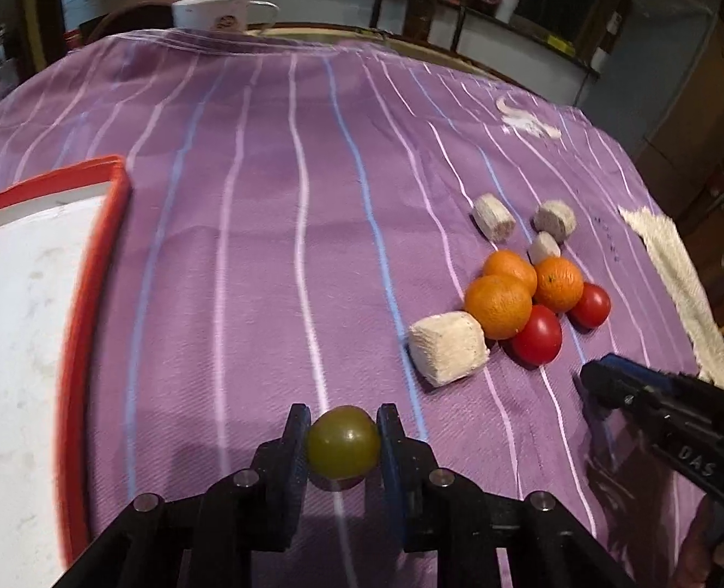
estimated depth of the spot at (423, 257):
0.194 m
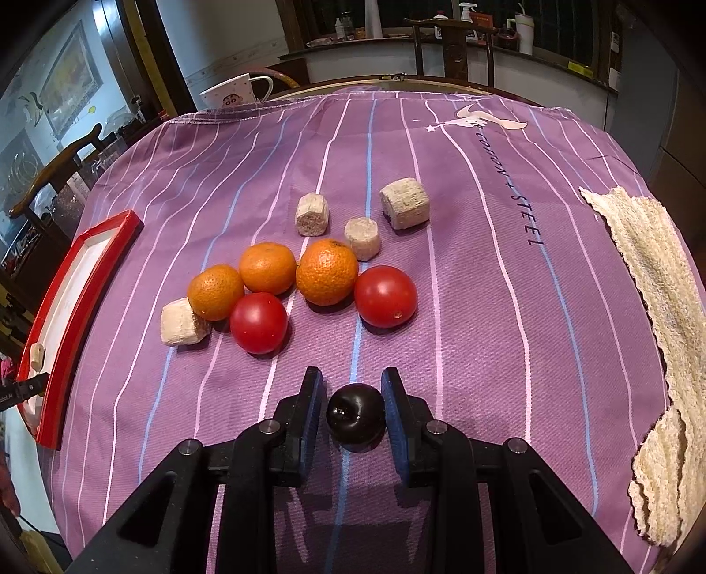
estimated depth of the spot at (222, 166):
0.298 m
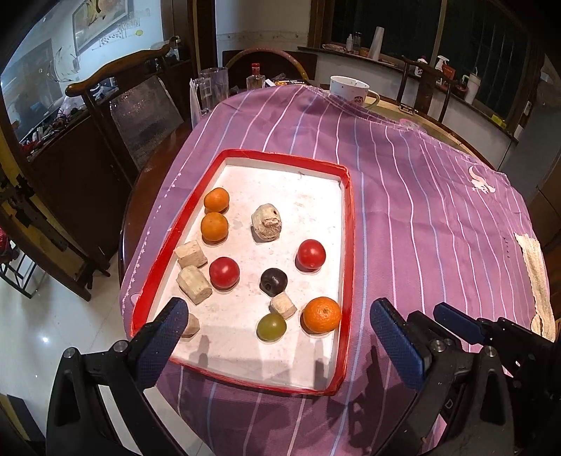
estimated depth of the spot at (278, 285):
0.208 m
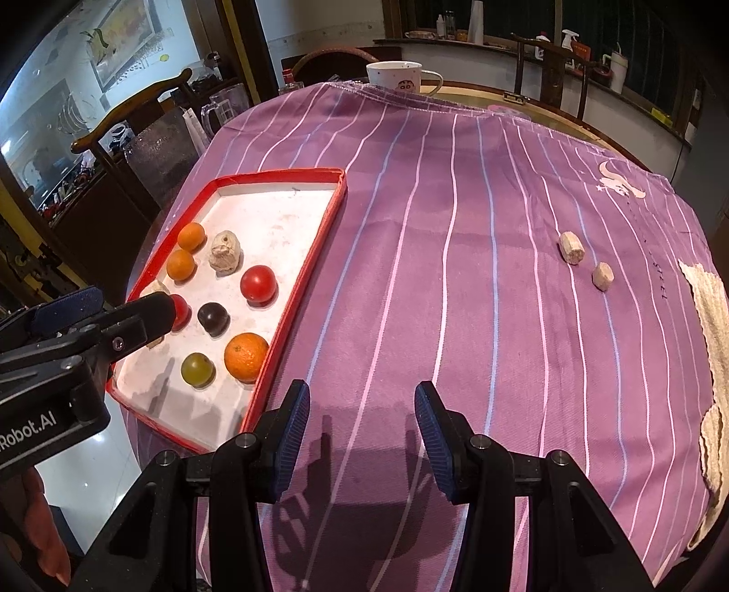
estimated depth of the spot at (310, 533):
0.139 m
